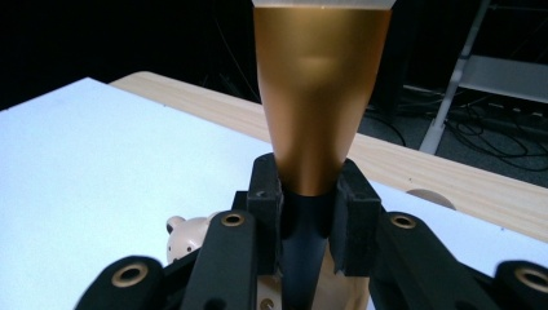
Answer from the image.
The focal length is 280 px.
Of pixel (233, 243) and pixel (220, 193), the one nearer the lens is pixel (233, 243).
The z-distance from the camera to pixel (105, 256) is 21.5 centimetres.
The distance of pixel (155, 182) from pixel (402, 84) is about 128.8 centimetres.
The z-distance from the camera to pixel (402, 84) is 129.1 centimetres.
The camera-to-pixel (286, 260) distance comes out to 9.1 centimetres.
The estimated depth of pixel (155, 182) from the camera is 27.6 centimetres.
